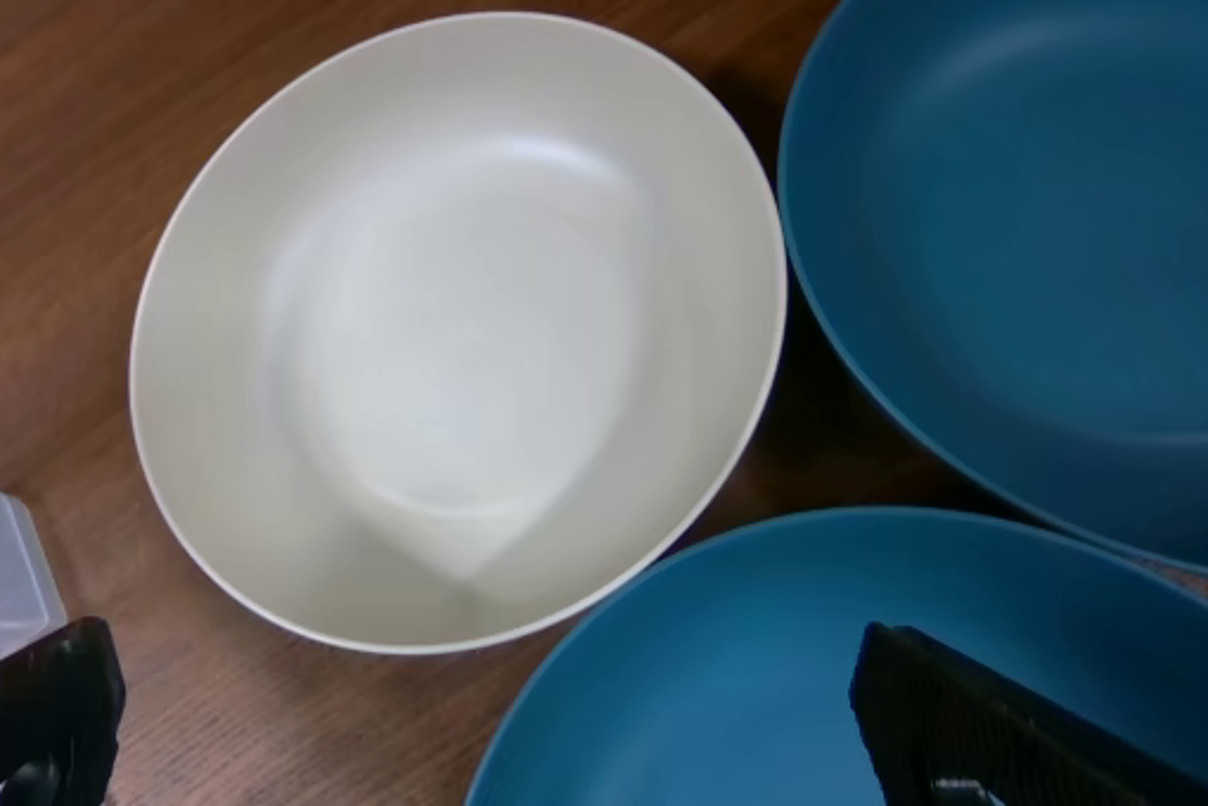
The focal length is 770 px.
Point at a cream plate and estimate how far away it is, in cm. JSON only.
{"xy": [455, 330], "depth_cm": 27.4}
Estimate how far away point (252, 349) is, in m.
0.28
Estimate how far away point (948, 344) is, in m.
0.23
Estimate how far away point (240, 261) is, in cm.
27.5
